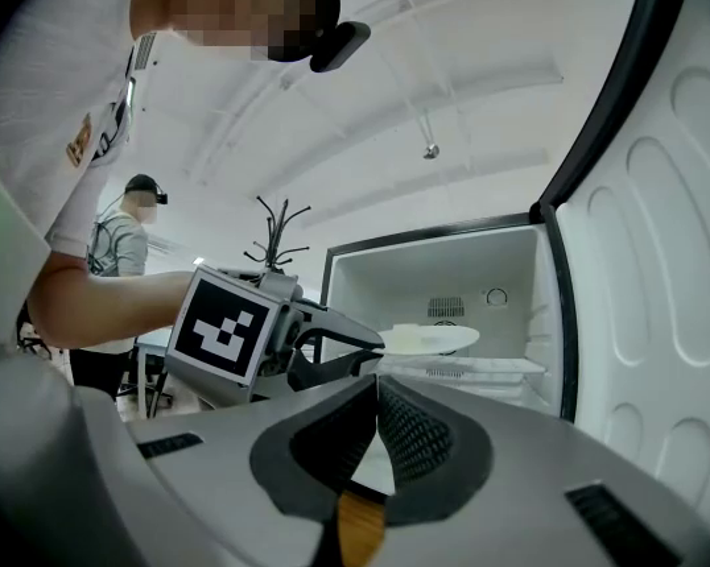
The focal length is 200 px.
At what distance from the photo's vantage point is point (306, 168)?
3744 mm

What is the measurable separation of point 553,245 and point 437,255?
0.214 metres

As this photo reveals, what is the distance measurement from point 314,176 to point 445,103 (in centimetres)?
286.2

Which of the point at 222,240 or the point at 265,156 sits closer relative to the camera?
the point at 265,156

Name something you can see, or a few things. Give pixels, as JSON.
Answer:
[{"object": "shelf", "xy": [494, 365]}]

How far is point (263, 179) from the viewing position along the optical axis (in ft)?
13.563

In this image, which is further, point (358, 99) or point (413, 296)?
point (358, 99)

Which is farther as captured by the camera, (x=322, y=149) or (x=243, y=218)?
(x=243, y=218)

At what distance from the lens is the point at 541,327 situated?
26.5cm

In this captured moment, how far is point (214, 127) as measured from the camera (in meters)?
2.641

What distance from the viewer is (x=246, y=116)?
2534mm

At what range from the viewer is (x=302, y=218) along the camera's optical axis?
5.375 m

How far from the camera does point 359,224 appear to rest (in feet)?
16.636

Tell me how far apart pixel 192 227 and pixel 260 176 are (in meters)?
2.569

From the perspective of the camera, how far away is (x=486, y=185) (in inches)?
129.67

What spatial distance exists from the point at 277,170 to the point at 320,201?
1.236 meters

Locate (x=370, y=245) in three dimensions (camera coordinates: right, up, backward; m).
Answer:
(0.033, 0.082, -0.430)

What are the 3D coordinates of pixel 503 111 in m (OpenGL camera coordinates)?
(2.170, 2.588, -1.909)
